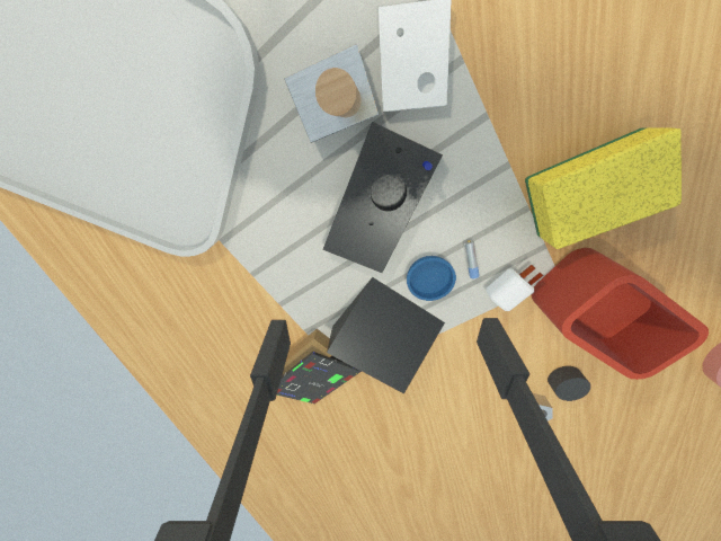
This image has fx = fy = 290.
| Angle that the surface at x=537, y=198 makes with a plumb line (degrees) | 0 |
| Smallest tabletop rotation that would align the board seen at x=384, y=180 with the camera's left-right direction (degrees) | 67 |
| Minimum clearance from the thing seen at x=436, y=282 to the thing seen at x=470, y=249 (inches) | 0.6 |
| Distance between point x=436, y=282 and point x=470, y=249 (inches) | 2.1 |
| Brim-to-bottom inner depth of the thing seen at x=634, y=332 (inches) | 2.2 |
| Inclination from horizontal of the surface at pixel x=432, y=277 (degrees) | 0 |
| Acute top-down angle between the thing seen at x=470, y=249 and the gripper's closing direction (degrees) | 74 |
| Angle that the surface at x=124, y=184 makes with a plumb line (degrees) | 90 |
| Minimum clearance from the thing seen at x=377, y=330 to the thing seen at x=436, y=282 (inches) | 0.6 |
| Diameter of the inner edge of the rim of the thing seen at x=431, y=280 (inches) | 1.9 |
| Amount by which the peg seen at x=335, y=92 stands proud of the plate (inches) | 2.7 |
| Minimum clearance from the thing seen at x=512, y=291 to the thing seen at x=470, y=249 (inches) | 0.7 |
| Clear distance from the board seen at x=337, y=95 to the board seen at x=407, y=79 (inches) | 0.2 |
